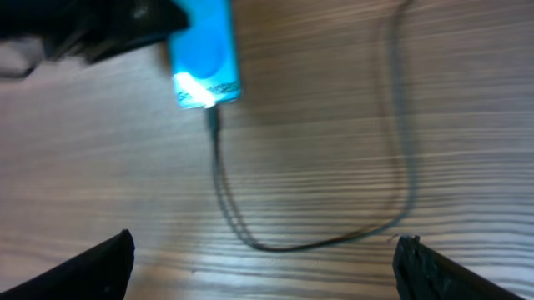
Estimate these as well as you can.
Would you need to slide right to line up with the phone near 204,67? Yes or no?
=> no
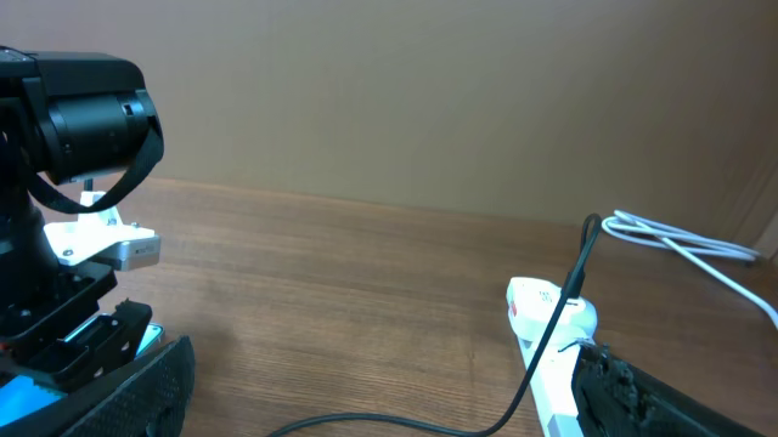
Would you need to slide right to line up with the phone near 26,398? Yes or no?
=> no
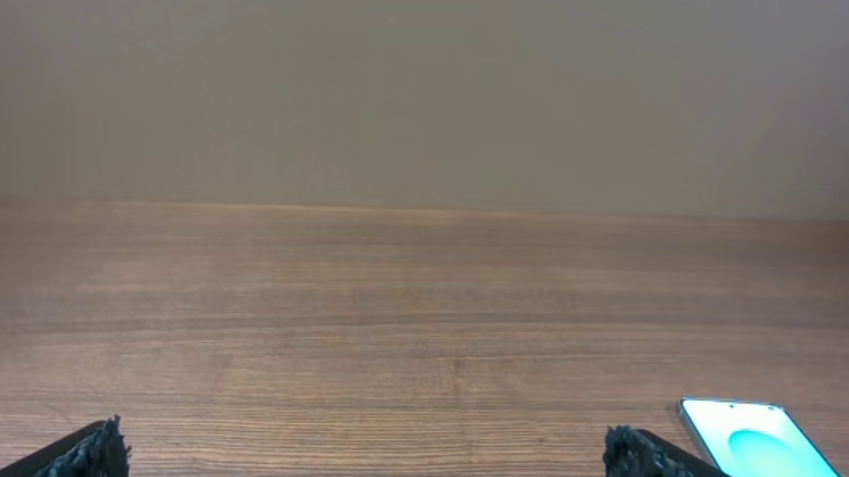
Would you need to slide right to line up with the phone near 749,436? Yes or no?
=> yes
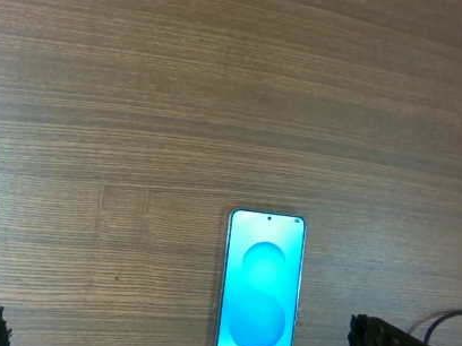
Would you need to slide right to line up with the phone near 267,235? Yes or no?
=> yes
